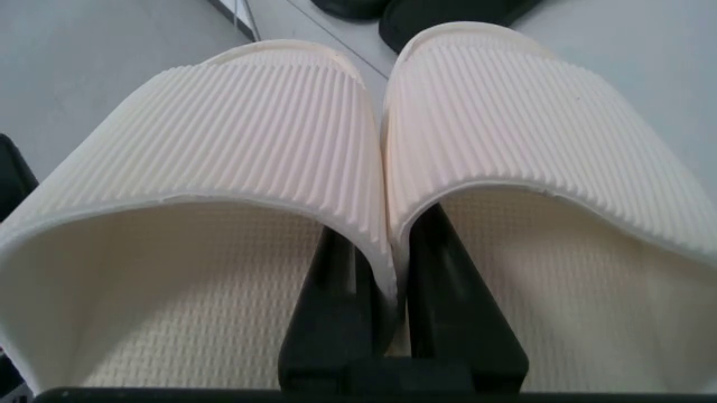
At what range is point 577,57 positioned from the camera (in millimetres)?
299

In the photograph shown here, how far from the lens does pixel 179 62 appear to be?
5.040 feet

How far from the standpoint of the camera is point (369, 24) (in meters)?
0.322
